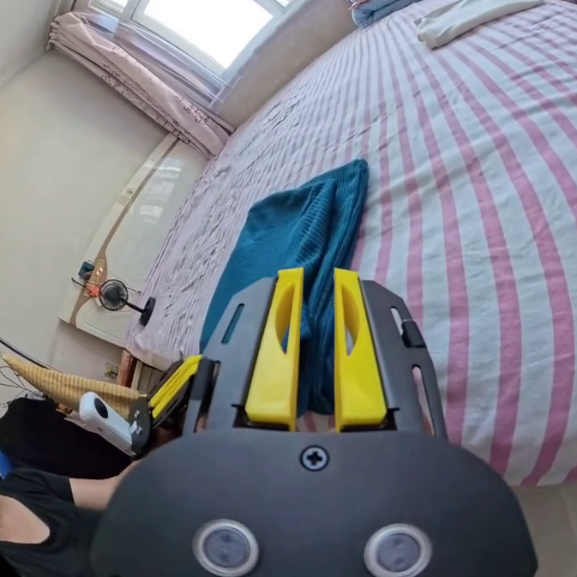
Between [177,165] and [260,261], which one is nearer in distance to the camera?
[260,261]

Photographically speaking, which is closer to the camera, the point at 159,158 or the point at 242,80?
the point at 242,80

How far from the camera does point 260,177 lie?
2.685 ft

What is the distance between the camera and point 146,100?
189.0cm

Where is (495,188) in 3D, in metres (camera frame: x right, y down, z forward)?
(0.203, -0.098, 0.169)

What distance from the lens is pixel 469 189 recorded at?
7.73 inches

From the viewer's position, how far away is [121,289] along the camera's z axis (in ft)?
4.721

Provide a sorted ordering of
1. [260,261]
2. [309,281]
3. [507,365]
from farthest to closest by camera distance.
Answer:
[260,261], [309,281], [507,365]

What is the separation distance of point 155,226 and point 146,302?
85.7cm

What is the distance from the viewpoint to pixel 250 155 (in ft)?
3.830

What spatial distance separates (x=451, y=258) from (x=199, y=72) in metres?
3.122

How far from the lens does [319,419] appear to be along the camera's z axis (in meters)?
0.258

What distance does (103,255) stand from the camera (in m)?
1.798

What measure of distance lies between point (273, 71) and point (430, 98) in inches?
86.98

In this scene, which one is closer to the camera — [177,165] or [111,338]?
[111,338]

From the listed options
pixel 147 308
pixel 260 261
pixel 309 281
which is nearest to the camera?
pixel 309 281

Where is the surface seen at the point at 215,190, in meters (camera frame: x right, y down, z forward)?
(-0.481, -0.619, 1.445)

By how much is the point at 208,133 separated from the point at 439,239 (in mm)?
2795

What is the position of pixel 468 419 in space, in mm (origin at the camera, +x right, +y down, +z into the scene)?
(137, 107, 139)

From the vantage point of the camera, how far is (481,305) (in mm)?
155

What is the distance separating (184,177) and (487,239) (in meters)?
2.815

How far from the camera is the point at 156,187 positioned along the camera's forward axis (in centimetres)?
216.2

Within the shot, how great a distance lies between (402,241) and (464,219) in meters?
0.076
